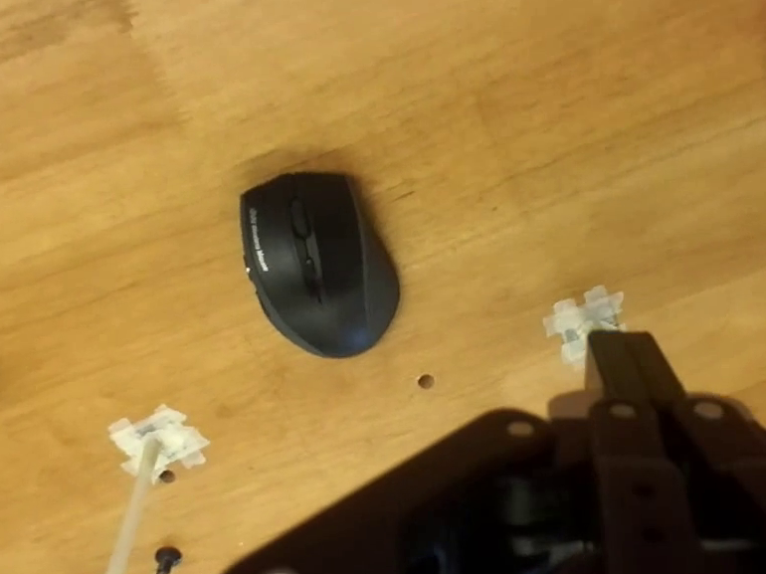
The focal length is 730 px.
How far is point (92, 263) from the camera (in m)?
0.364
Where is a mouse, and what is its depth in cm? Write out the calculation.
Position in the image: (315, 253)
Edge pixels: (279, 176), (357, 353)
Size in pixels = sqrt((357 - 279)**2 + (353 - 176)**2) = 193 px
Actual size ~ 9.8 cm
Distance from the camera = focal length * actual size / size in pixels = 730 * 9.8 / 193 = 37.1 cm
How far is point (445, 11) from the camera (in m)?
0.340
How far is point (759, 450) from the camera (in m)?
0.114
